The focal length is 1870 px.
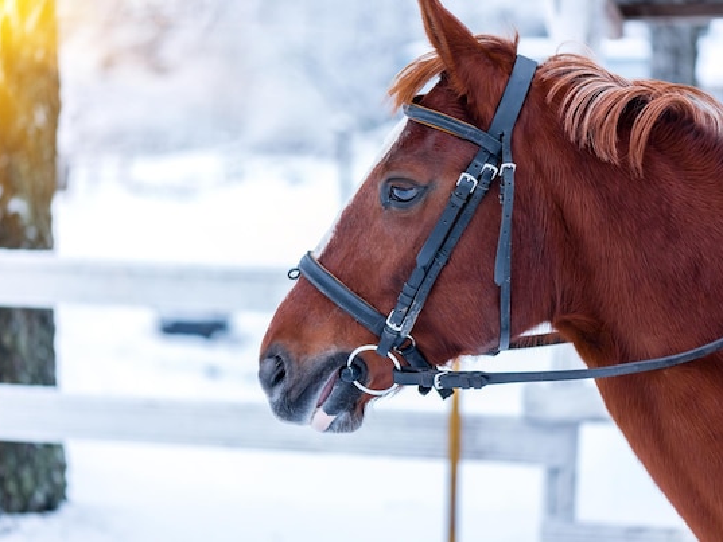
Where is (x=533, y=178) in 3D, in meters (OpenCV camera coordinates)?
(0.36, -0.20, 3.96)

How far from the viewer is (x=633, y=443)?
4141 millimetres

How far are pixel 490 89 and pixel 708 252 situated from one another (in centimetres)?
58

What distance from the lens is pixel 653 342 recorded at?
394cm

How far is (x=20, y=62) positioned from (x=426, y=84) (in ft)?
20.6

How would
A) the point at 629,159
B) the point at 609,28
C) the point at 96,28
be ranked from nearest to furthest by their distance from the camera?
1. the point at 629,159
2. the point at 609,28
3. the point at 96,28

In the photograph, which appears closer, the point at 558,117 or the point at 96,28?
the point at 558,117

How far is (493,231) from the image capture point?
13.1 feet

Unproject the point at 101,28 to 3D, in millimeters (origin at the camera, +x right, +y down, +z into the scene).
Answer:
(-3534, -3296, 25452)

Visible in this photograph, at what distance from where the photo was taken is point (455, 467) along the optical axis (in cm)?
721

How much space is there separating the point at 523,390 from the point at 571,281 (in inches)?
129

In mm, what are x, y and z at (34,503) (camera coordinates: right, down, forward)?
(-1764, 1256, 10093)

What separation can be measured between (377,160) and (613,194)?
1.74 feet

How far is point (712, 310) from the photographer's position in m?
3.88

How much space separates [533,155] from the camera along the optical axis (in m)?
3.97

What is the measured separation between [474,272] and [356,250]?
263 mm

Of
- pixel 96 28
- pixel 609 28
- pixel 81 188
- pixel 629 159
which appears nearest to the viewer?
pixel 629 159

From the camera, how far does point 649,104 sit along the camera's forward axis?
3869 mm

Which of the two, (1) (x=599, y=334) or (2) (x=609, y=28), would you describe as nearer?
(1) (x=599, y=334)

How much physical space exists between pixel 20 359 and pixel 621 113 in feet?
22.0

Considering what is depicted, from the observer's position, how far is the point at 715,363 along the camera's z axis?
12.7 ft

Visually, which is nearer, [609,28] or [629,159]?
[629,159]

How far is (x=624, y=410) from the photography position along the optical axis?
13.6ft
